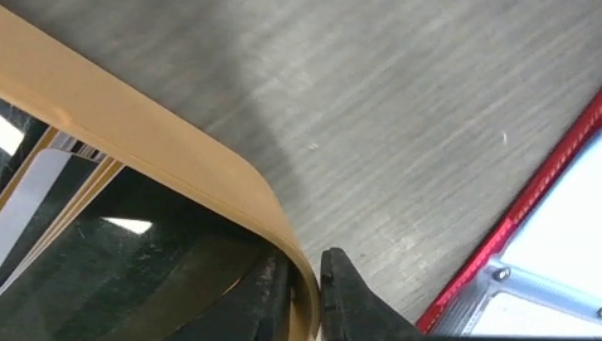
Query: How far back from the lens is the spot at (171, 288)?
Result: 0.165 meters
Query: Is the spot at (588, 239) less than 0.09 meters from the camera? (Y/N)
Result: N
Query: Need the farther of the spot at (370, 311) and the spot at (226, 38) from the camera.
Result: The spot at (226, 38)
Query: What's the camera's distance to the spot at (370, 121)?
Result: 0.160 meters
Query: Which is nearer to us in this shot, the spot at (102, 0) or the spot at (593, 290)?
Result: The spot at (102, 0)
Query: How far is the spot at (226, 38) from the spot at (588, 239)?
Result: 0.154 meters
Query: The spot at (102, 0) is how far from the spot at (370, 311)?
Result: 0.091 meters
